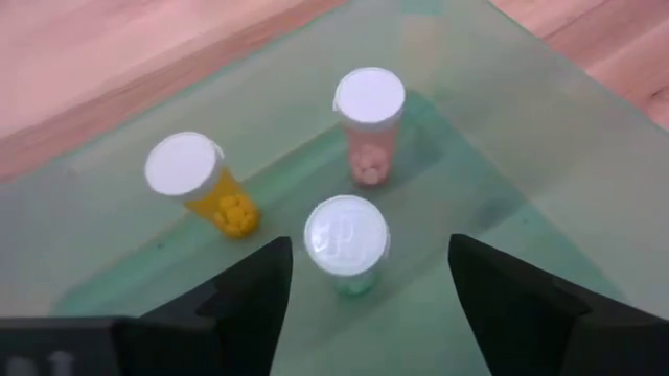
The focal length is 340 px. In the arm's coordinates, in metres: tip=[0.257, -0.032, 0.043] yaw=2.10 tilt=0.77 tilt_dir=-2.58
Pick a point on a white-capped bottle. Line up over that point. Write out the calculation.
White-capped bottle: at (347, 239)
Spot straight below the gripper: (368, 250)
Error right in the picture ≈ -0.007 m
Error up in the picture ≈ 0.003 m
Picture right, in the arm's axes = (cos(yaw), sin(yaw)) = (cos(2.10), sin(2.10)) = (-0.505, 0.863)
Picture up, in the arm's axes = (-sin(yaw), cos(yaw)) = (-0.863, -0.505)
Move = error right · picture right + error up · picture up = -0.007 · (-0.505, 0.863) + 0.003 · (-0.863, -0.505) = (0.001, -0.008) m
Target = tip + move = (0.257, -0.032) + (0.001, -0.008) = (0.258, -0.040) m
Length of the move = √(0.001² + (-0.008)²) = 0.008 m
Lined up before the move (within 0.02 m)? 0.008 < 0.02, so yes
